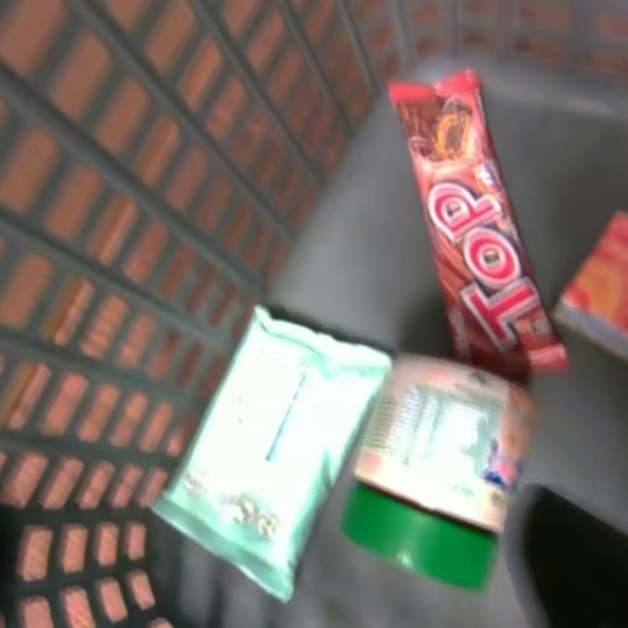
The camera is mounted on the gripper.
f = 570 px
the teal packet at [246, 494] z distance from camera: 29 cm
the red glossy snack bar wrapper at [506, 339] z distance from camera: 28 cm
the red glossy snack bar wrapper at [506, 339] horizontal side vs hand: Right
